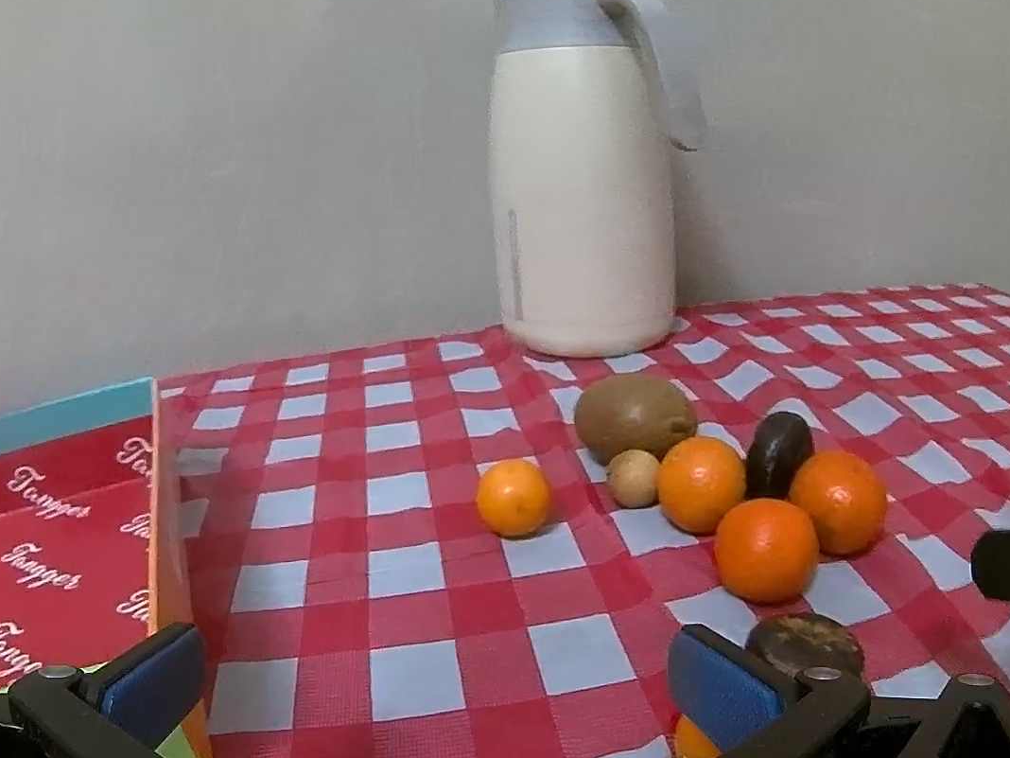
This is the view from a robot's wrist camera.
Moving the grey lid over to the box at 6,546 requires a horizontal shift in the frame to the left.
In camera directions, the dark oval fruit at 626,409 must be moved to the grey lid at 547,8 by 1.7cm left, 25.4cm up and 6.0cm forward.
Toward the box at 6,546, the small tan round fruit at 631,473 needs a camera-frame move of 30.2cm left, 3.9cm down and 2.5cm forward.
